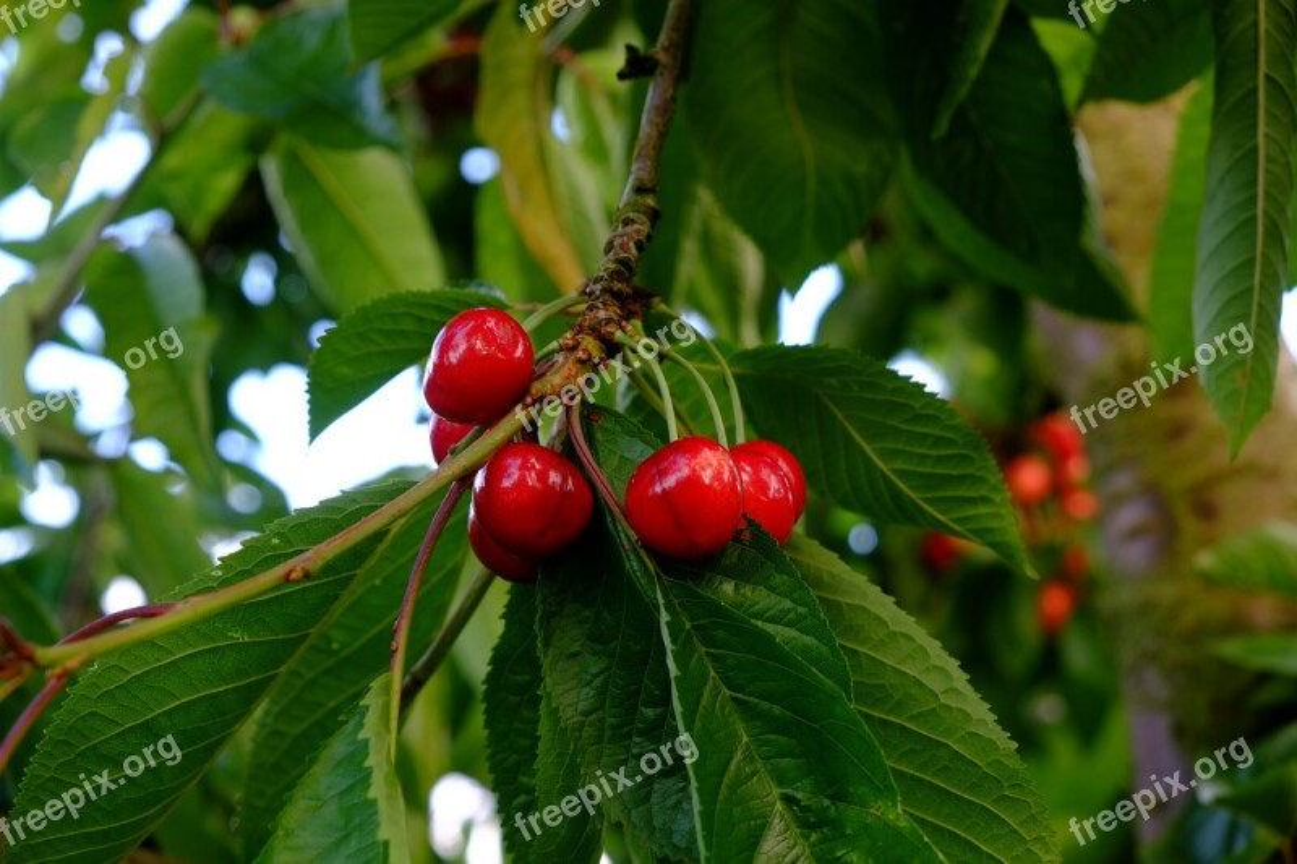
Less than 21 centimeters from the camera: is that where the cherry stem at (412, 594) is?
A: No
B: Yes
A: No
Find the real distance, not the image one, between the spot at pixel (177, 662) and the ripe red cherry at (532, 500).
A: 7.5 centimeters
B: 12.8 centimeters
A: 7.5 centimeters
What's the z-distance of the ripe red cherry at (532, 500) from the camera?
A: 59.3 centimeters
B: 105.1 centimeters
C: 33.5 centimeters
C: 33.5 centimeters
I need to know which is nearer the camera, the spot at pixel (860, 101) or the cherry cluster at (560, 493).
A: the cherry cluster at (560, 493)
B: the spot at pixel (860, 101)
A: the cherry cluster at (560, 493)
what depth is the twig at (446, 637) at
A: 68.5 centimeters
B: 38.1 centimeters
B: 38.1 centimeters
